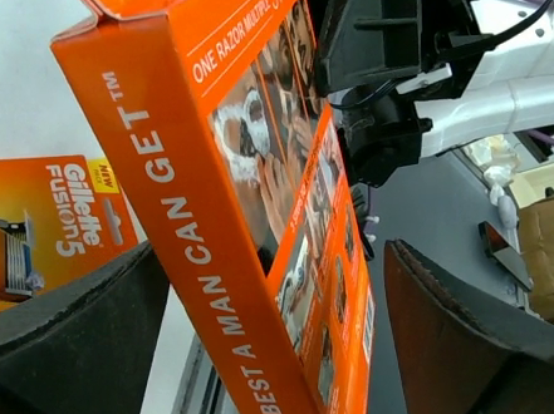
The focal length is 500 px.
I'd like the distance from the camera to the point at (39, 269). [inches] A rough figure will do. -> 12 in
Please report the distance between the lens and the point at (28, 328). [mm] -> 82 mm
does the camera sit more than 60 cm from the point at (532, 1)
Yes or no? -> no
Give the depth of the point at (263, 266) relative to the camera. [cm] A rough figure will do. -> 11 cm
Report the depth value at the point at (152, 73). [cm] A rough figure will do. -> 8 cm
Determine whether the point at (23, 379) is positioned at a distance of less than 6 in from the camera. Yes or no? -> yes
